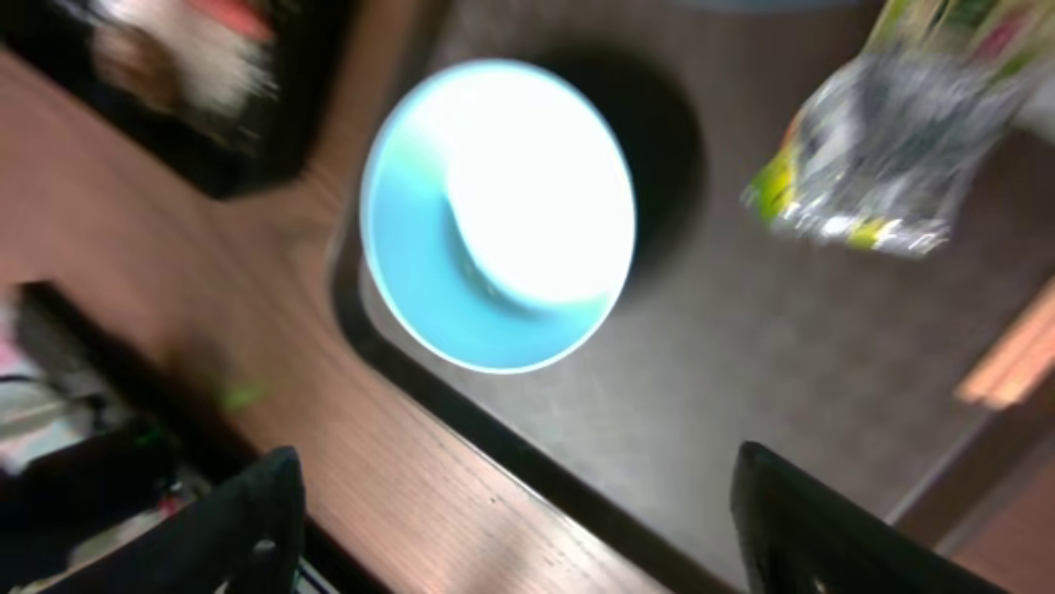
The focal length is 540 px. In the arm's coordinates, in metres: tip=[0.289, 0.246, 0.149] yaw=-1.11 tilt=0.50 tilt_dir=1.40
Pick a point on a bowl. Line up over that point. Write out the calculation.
Bowl: at (497, 205)
Going straight down, the gripper lands at: (668, 330)
Offset right in the image ≈ -0.079 m
Offset up in the image ≈ 0.055 m
Image right, in the arm's axes = (cos(yaw), sin(yaw)) = (cos(-1.11), sin(-1.11)) = (0.445, -0.896)
Image up, in the arm's axes = (-sin(yaw), cos(yaw)) = (0.896, 0.445)
Move = offset right * image right + offset up * image up = -0.079 * (0.445, -0.896) + 0.055 * (0.896, 0.445) = (0.014, 0.095) m
Target = tip + move = (0.289, 0.246) + (0.014, 0.095) = (0.303, 0.341) m
Distance to move = sqrt(0.014^2 + 0.095^2) = 0.096 m
Lined up before the move (within 0.02 m)? 0.096 >= 0.02, so no
